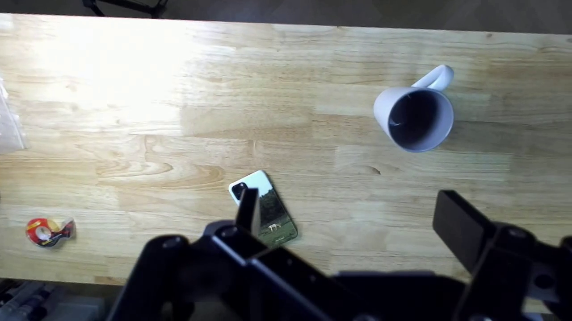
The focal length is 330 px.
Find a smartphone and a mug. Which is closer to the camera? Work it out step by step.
Smartphone: pixel (279, 231), depth ≈ 61.1 cm
Mug: pixel (412, 108), depth ≈ 53.5 cm
Depths: 53.5 < 61.1
Answer: mug
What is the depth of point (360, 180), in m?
0.58
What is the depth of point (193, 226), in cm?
63.0
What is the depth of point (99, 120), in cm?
57.6
